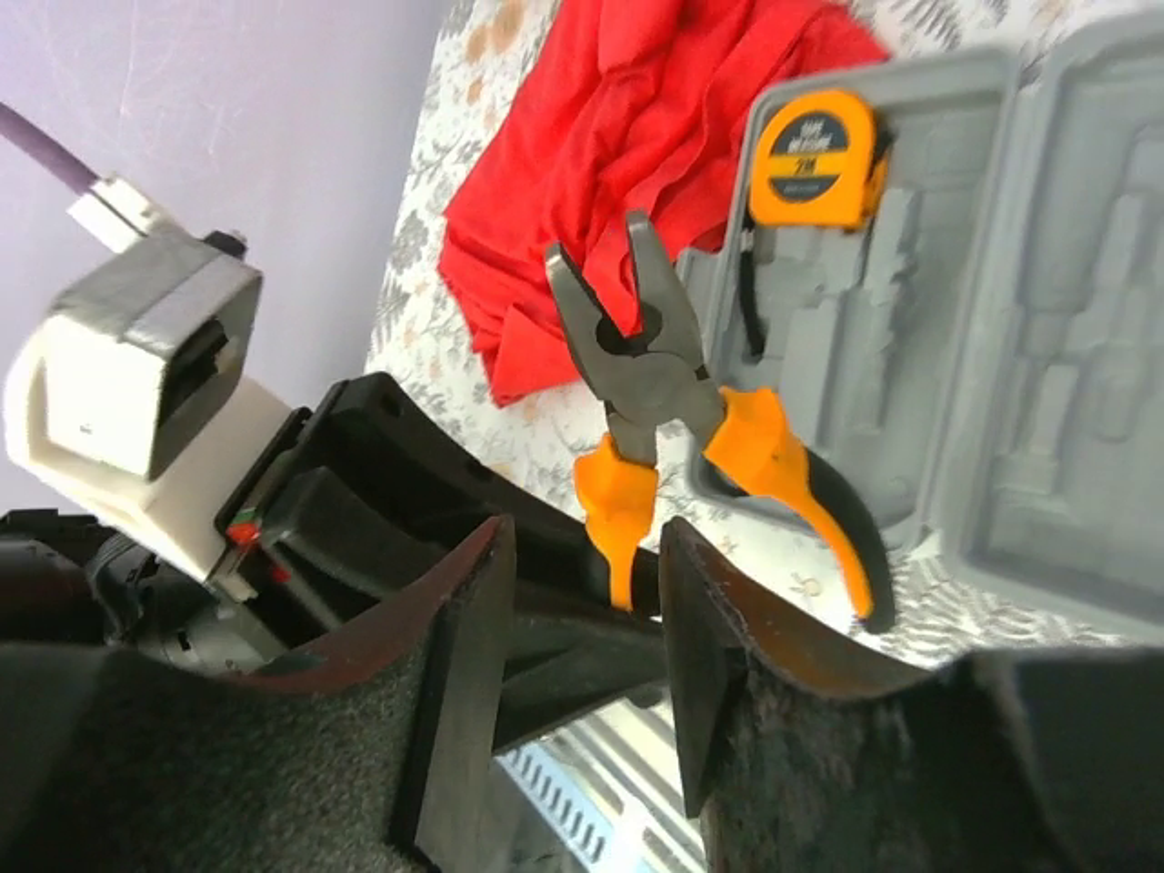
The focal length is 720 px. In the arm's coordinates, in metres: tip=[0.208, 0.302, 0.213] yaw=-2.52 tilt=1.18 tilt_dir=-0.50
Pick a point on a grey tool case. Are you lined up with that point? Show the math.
Grey tool case: pixel (964, 350)
Where the gripper would land if lowered vertically: (931, 530)
Gap right in the picture ≈ 0.015 m
Gap up in the picture ≈ 0.068 m
Picture right, in the arm's axes = (cos(yaw), sin(yaw)) = (cos(-2.52), sin(-2.52)) = (-0.813, -0.582)
Picture up, in the arm's axes = (-sin(yaw), cos(yaw)) = (0.582, -0.813)
Move = gap right × picture right + gap up × picture up = 0.015 × (-0.813, -0.582) + 0.068 × (0.582, -0.813) = (0.027, -0.064) m
New position = tip + move = (0.208, 0.302) + (0.027, -0.064) = (0.235, 0.238) m
Length of the move = √(0.027² + (-0.064)²) = 0.069 m
Lined up (within 0.02 m)? 0.069 ≥ 0.02, so no
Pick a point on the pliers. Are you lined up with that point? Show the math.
Pliers: pixel (648, 377)
Where the gripper would land if lowered vertically: (931, 530)
Gap right in the picture ≈ 0.006 m (as if seen from straight overhead; perspective puts the point's pixel left of the landing spot)
Gap up in the picture ≈ 0.034 m
Picture right, in the arm's axes = (cos(yaw), sin(yaw)) = (cos(-2.52), sin(-2.52)) = (-0.813, -0.582)
Picture up, in the arm's axes = (-sin(yaw), cos(yaw)) = (0.582, -0.813)
Move = gap right × picture right + gap up × picture up = 0.006 × (-0.813, -0.582) + 0.034 × (0.582, -0.813) = (0.015, -0.031) m
New position = tip + move = (0.208, 0.302) + (0.015, -0.031) = (0.223, 0.271) m
Length of the move = √(0.015² + (-0.031)²) = 0.034 m
Lined up (within 0.02 m)? 0.034 ≥ 0.02, so no
